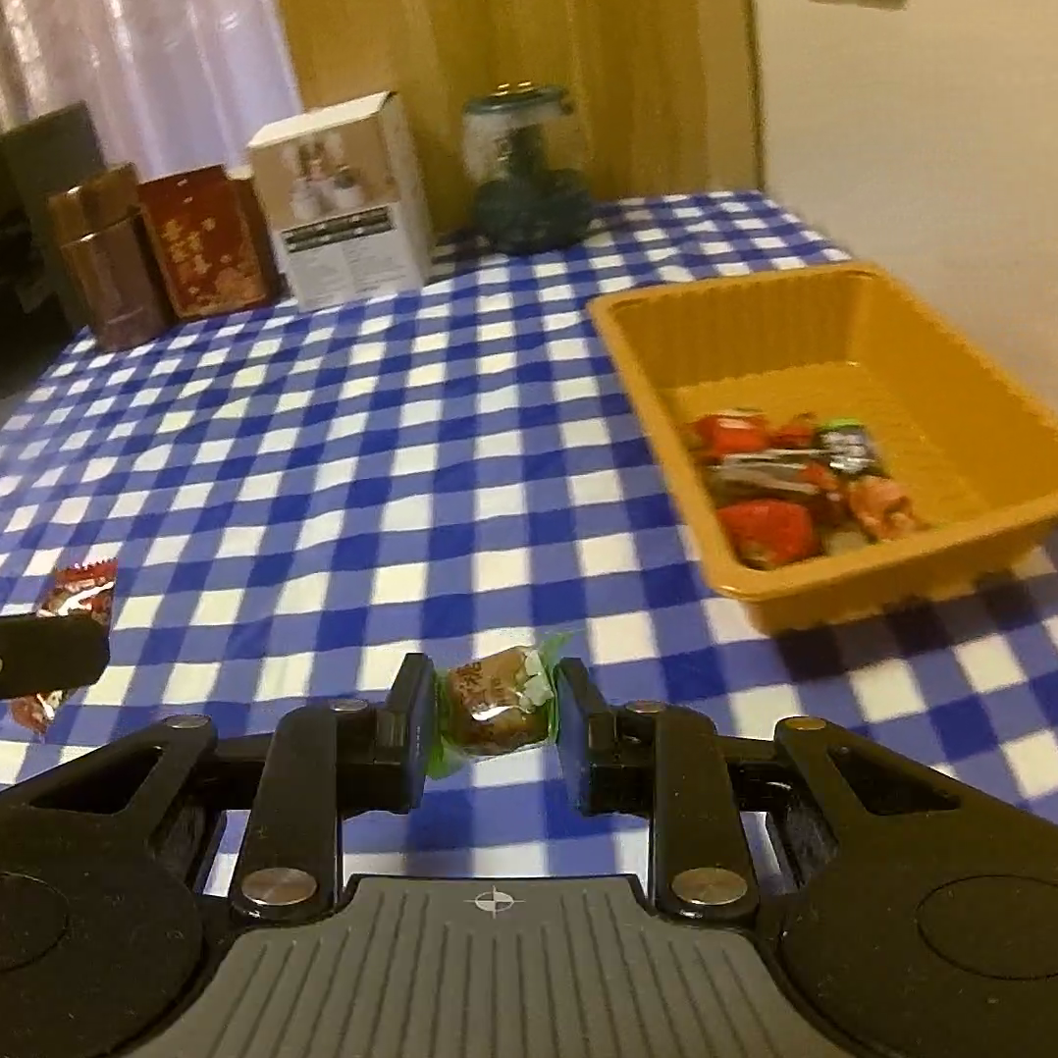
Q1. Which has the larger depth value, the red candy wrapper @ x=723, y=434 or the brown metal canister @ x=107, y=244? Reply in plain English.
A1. The brown metal canister.

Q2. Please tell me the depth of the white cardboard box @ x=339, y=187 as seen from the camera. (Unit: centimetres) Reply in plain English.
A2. Roughly 63.3 centimeters.

